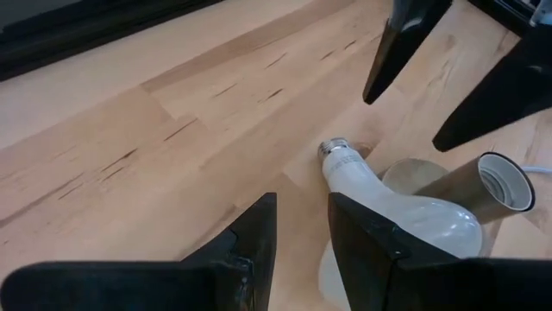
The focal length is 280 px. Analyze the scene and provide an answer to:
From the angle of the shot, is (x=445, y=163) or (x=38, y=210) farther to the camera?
(x=445, y=163)

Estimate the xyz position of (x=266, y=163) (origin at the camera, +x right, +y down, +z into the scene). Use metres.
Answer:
(-0.009, 0.004, 0.219)

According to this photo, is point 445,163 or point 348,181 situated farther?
point 445,163

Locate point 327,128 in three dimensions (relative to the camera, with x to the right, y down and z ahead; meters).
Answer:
(0.045, -0.028, 0.259)

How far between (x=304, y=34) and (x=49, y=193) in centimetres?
28.3

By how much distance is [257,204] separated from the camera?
0.093 m

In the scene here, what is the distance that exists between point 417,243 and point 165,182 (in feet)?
0.531

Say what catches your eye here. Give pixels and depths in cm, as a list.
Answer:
- bulb (389,207): 17.1 cm

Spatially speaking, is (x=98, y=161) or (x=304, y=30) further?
(x=304, y=30)

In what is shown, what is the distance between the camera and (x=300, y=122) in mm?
253

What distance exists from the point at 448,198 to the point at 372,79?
4.08 inches

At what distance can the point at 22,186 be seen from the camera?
0.159 meters

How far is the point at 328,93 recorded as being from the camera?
0.929ft

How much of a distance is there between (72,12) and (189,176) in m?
0.176

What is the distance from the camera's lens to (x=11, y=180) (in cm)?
15.9

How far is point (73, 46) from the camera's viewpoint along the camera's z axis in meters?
0.221

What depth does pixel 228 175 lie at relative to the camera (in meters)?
0.203

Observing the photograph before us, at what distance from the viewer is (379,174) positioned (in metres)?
0.248
